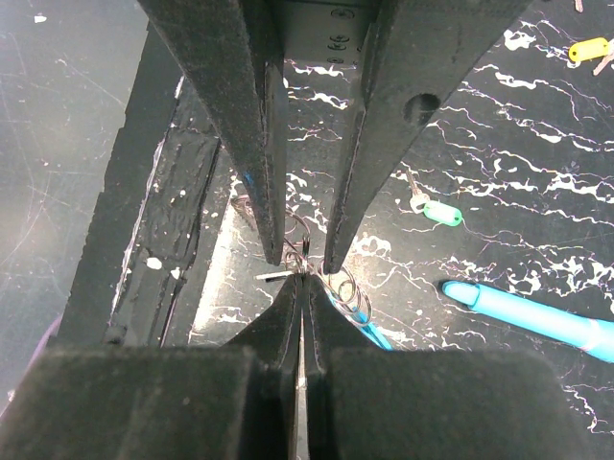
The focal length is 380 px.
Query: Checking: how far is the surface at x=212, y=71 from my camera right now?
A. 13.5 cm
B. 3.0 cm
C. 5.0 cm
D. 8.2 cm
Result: D
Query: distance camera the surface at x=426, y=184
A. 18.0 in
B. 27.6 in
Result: A
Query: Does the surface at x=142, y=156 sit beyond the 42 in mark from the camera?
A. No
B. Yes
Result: A
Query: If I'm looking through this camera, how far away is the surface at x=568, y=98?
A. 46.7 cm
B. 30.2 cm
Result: A
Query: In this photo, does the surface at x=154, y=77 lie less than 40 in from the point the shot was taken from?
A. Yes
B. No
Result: A
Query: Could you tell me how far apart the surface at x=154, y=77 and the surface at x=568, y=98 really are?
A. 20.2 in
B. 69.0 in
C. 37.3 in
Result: A
